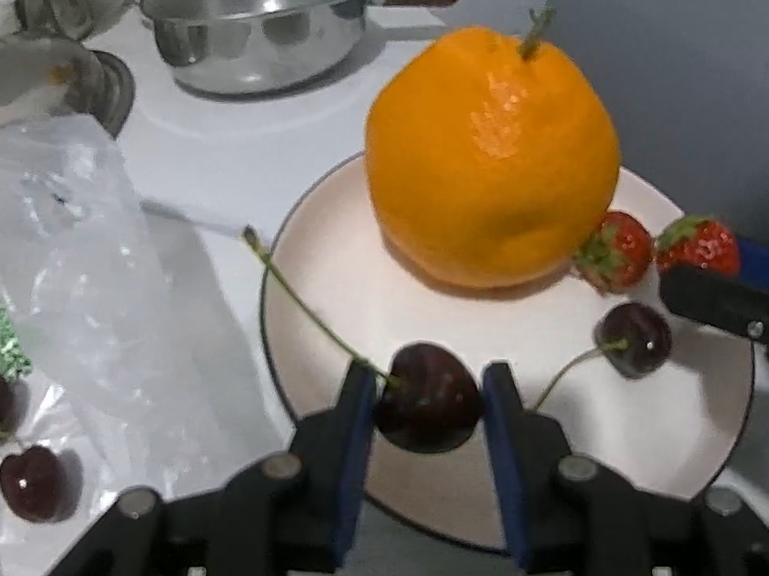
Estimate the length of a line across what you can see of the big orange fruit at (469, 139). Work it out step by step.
Physical size ≈ 8.3 cm
Endpoints: (401, 71), (577, 247)
Size in the image = √((577 - 401)² + (247 - 71)²) = 249 px
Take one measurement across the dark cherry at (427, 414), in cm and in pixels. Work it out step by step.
Physical size ≈ 2.6 cm
Endpoints: (414, 452), (449, 352)
Size in the image = √((449 - 414)² + (452 - 352)²) = 106 px
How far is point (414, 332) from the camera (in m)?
0.177
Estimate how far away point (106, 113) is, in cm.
26.7
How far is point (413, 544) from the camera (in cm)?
13.4
